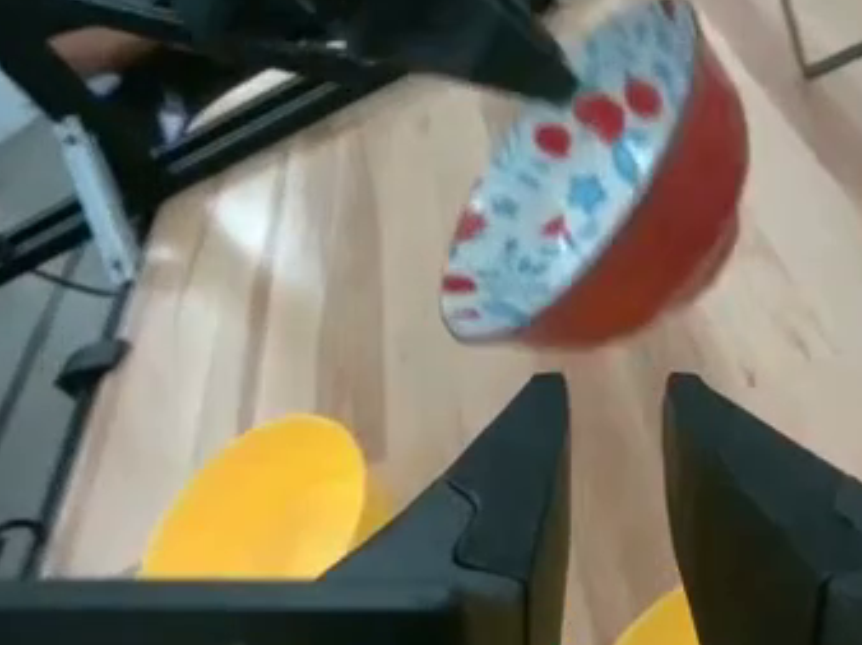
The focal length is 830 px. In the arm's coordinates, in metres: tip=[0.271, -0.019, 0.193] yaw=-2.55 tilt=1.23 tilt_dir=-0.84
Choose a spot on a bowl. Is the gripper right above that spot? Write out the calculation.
Bowl: pixel (544, 258)
Where the gripper would land: below the picture
Gap right in the picture ≈ -0.043 m
Gap up in the picture ≈ 0.140 m
Picture right, in the arm's axes = (cos(yaw), sin(yaw)) = (cos(-2.55), sin(-2.55)) = (-0.830, -0.558)
Picture up, in the arm's axes = (-sin(yaw), cos(yaw)) = (0.558, -0.830)
Move = gap right × picture right + gap up × picture up = -0.043 × (-0.830, -0.558) + 0.140 × (0.558, -0.830) = (0.114, -0.092) m
Target = tip + move = (0.271, -0.019) + (0.114, -0.092) = (0.385, -0.111) m
Distance to move = √(0.114² + (-0.092)²) = 0.146 m
Lined up (within 0.02 m)? 0.146 ≥ 0.02, so no
